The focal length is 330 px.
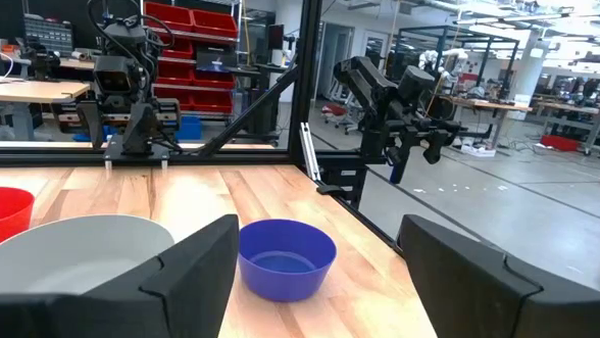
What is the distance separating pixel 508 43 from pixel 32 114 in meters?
5.581

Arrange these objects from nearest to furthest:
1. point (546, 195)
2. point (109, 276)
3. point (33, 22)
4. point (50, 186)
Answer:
point (109, 276), point (50, 186), point (33, 22), point (546, 195)

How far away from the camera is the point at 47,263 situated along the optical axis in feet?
1.050

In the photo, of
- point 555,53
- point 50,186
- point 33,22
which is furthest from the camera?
point 555,53

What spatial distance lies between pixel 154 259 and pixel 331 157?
81.1 centimetres

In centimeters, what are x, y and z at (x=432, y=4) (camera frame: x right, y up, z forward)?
(192.1, 239.4, 486.1)

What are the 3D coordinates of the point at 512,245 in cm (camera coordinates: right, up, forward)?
(147.9, -53.3, 230.3)

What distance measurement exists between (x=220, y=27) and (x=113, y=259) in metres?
3.857

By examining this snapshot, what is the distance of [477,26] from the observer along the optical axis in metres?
4.927

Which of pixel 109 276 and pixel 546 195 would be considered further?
pixel 546 195

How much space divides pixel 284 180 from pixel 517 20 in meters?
5.627

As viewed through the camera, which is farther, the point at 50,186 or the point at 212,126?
the point at 212,126

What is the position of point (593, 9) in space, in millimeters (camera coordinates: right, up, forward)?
(4075, 2213, 4696)

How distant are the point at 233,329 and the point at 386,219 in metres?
2.237

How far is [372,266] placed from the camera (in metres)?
0.438

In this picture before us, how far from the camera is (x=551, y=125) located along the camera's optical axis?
5052 millimetres

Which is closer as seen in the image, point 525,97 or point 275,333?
point 275,333

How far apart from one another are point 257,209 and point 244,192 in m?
0.078

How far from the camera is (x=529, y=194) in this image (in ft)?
11.240

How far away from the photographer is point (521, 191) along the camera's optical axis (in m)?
3.468

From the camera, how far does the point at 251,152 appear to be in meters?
0.822

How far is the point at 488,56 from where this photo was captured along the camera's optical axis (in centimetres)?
471.4

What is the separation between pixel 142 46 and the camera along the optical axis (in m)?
0.542
